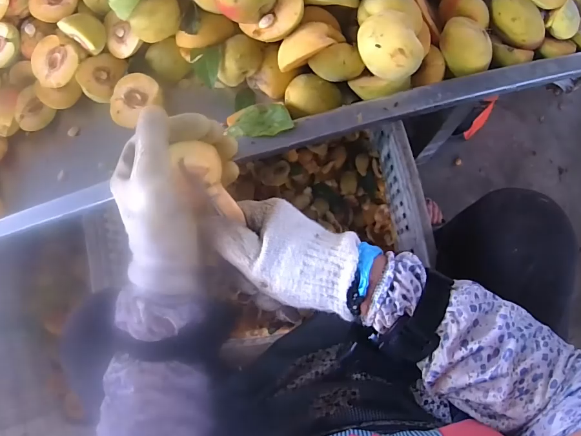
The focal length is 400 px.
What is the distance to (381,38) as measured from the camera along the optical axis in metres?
0.291

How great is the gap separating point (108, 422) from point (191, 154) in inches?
8.82

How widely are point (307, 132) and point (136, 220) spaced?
0.161 m

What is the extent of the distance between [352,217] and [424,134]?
209 mm

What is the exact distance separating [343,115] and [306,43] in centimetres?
7.0

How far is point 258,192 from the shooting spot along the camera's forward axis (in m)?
0.670

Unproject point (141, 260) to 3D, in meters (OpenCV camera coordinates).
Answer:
(-0.106, 0.031, 0.269)

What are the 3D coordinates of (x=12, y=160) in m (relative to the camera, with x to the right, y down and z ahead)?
(-0.345, -0.074, 0.407)

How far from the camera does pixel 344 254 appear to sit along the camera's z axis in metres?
0.265

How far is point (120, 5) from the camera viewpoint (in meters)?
0.313

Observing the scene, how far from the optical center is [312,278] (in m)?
0.265

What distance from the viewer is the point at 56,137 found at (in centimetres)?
41.1

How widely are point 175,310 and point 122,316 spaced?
0.139 feet

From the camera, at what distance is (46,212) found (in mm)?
343

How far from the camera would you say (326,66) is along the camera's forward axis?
34.3 centimetres

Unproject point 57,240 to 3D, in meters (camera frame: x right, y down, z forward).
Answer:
(-0.470, 0.048, 0.708)

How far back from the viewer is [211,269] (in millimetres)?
286
